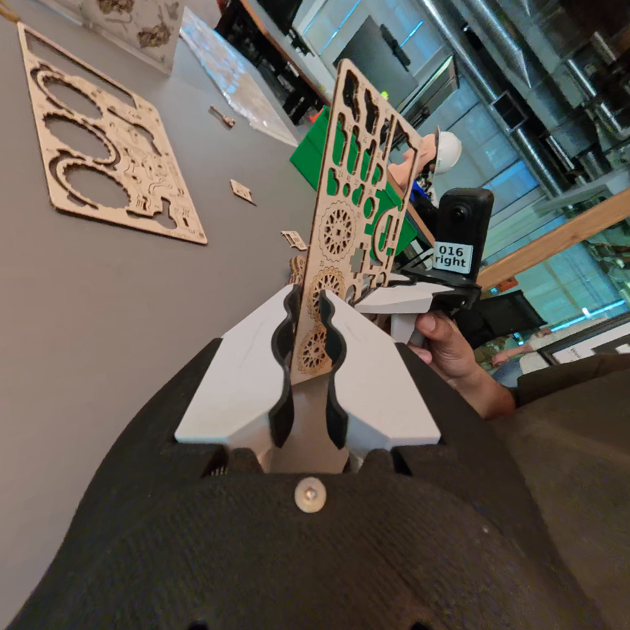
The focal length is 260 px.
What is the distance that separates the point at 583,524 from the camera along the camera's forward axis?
0.578 ft

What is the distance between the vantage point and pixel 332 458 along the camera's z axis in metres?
0.196

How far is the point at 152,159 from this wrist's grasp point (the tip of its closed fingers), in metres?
0.182

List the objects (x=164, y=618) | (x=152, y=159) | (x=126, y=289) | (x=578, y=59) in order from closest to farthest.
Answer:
(x=164, y=618), (x=126, y=289), (x=152, y=159), (x=578, y=59)

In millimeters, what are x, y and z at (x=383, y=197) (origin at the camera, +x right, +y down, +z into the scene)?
(128, -221, 496)

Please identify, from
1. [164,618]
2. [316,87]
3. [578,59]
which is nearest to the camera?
[164,618]

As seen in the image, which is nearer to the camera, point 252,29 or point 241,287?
point 241,287

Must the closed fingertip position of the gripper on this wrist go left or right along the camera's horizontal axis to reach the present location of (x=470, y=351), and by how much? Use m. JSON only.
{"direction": "right", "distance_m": 0.166}

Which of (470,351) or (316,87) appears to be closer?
(470,351)

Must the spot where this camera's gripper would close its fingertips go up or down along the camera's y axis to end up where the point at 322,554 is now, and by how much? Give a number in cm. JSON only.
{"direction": "down", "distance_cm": 5.3}

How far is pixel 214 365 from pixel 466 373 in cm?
29.2

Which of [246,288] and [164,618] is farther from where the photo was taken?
[246,288]

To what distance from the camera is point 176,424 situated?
0.219 ft

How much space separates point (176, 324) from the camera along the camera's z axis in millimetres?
159

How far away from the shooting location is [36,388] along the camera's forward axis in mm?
102

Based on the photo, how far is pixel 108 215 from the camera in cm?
15.8

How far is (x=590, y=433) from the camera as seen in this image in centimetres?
22.9

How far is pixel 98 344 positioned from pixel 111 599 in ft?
0.379

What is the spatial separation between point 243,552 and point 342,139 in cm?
54.6

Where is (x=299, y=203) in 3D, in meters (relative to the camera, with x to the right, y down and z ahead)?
(-0.025, -0.178, 0.423)

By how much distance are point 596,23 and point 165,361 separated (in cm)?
538.3

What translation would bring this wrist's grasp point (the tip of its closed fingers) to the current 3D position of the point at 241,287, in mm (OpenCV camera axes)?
(-61, -8, 66)

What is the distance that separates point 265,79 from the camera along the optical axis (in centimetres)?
399.4

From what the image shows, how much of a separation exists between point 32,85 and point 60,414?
20.7cm

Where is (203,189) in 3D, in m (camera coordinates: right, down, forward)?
(-0.105, -0.118, 0.249)

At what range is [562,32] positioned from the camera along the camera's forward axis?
3066mm

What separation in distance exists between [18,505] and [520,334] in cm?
533.9
